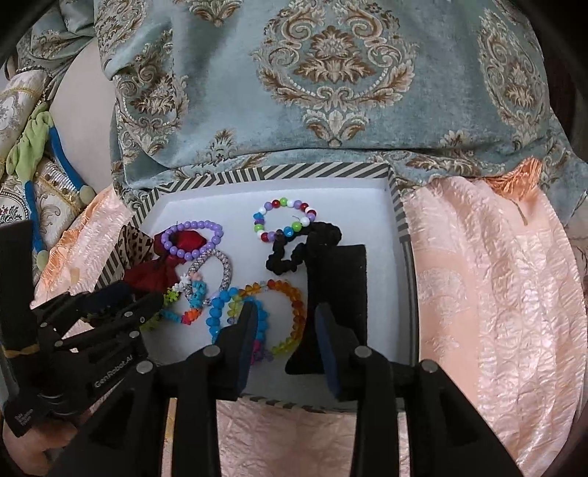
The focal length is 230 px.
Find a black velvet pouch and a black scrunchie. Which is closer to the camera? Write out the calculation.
Black velvet pouch: pixel (337, 275), depth ≈ 15.7 cm
Black scrunchie: pixel (323, 236), depth ≈ 18.3 cm
Compare the depths: 15.7 < 18.3
Closer to the camera: black velvet pouch
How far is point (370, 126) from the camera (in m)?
0.238
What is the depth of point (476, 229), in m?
0.169
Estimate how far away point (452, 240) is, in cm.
16.7
